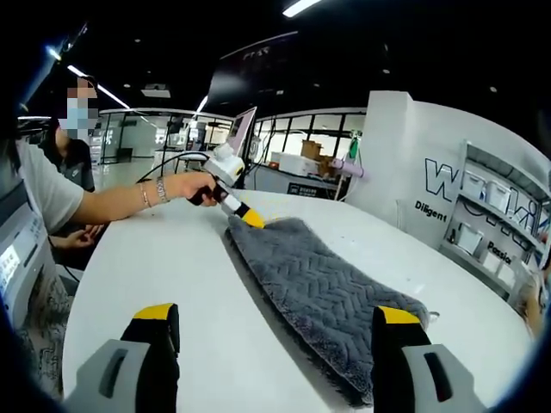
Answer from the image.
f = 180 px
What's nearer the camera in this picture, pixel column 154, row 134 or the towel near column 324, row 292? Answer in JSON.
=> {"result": "towel near column 324, row 292"}
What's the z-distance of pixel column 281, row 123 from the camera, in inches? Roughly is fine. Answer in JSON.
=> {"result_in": 198}
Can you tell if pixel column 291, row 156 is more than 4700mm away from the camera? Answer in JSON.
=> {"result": false}
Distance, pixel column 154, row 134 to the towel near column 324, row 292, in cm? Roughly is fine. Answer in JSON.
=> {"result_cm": 657}
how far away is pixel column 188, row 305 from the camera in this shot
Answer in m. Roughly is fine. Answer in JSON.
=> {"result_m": 0.18}
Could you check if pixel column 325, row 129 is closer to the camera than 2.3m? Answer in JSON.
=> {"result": false}
